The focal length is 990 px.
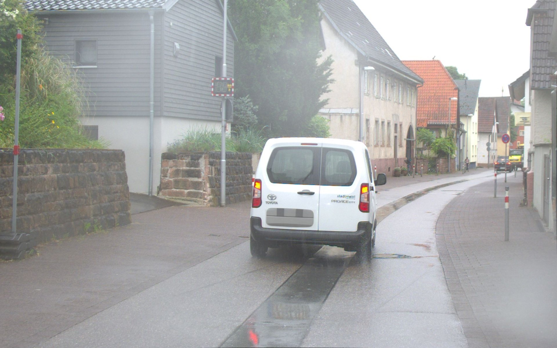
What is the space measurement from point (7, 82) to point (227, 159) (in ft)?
35.2

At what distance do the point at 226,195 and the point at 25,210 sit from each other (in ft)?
43.2

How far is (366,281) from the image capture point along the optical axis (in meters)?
13.6

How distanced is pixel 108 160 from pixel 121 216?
1.15m

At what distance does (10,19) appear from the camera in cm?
1541

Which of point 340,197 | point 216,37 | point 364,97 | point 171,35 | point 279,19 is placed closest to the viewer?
point 340,197

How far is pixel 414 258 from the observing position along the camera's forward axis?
1538 cm

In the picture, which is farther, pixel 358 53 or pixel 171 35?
pixel 358 53

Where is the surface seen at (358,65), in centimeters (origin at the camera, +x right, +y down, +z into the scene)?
(458, -584, 5588)

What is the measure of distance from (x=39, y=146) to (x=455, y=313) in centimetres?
900

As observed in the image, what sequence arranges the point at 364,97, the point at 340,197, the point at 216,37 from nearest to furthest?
the point at 340,197 → the point at 216,37 → the point at 364,97

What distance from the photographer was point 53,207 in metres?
15.2

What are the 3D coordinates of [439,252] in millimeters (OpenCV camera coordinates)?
(2761, 1382, 16863)

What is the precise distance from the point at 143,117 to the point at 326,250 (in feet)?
45.8

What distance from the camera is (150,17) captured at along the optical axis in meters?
26.5

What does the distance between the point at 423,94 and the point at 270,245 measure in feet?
205

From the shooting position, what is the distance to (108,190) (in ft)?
58.5

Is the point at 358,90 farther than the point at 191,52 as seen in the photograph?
Yes

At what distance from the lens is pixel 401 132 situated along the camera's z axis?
6566 centimetres

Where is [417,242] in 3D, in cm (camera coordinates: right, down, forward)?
(258, 131, 1830)

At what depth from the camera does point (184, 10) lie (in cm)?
2730

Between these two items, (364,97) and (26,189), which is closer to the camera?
(26,189)

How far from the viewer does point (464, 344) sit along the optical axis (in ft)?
27.4
